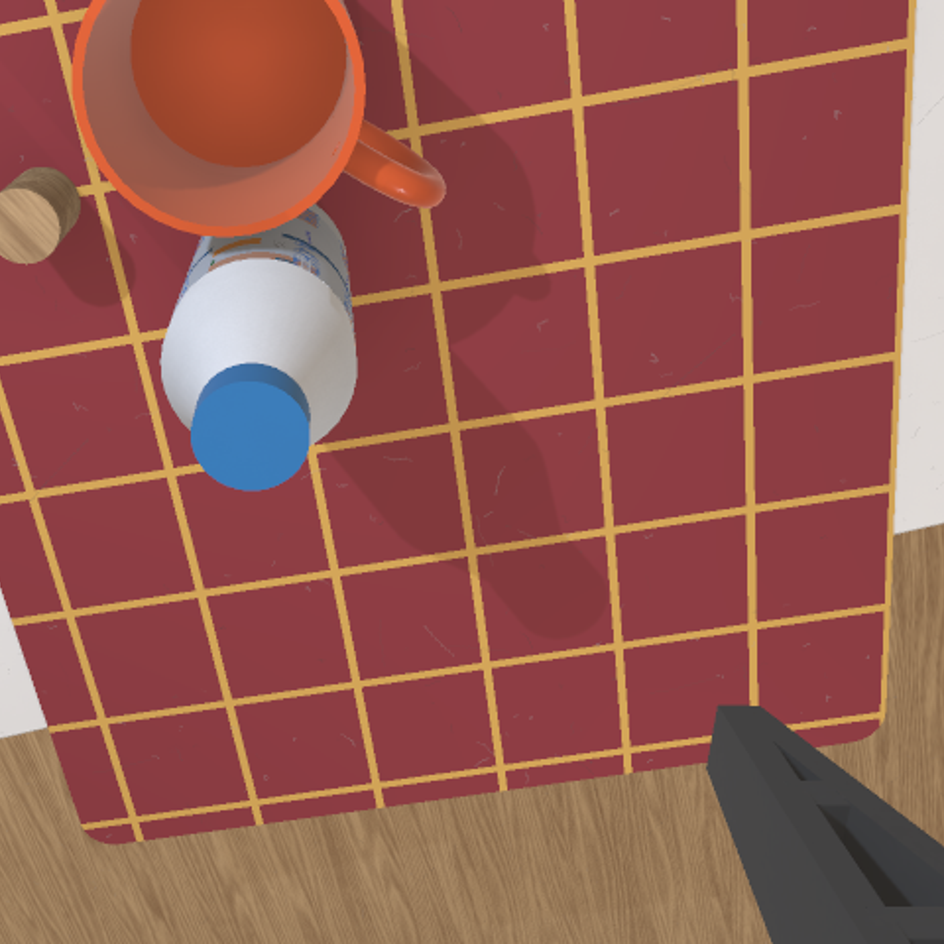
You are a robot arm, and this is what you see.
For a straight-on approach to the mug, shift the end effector three centimetres left and two centimetres up.
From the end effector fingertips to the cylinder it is thirty-one centimetres.
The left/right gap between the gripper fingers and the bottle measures two centimetres left.
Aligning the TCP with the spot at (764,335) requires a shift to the right.
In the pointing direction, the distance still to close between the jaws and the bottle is nineteen centimetres.
